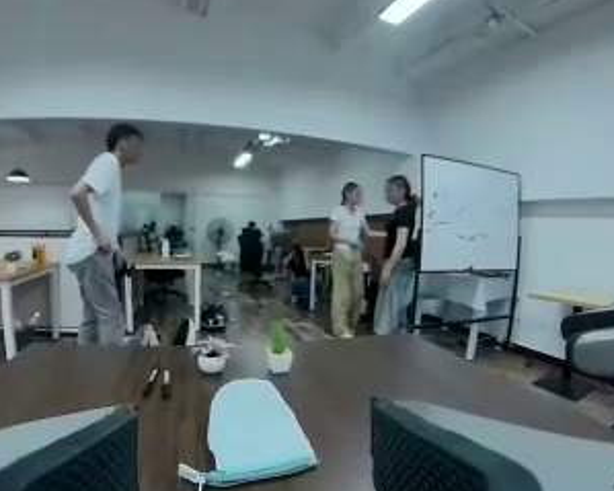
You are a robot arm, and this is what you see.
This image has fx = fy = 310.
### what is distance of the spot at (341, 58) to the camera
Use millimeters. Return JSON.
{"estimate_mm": 3324}

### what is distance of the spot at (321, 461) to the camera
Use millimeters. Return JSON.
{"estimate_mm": 404}

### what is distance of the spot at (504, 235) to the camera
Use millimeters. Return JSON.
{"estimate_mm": 2571}

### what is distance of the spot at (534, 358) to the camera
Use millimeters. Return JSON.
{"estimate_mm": 2529}

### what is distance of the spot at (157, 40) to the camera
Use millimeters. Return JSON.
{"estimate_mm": 2514}

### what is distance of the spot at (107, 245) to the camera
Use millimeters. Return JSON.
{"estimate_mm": 1486}

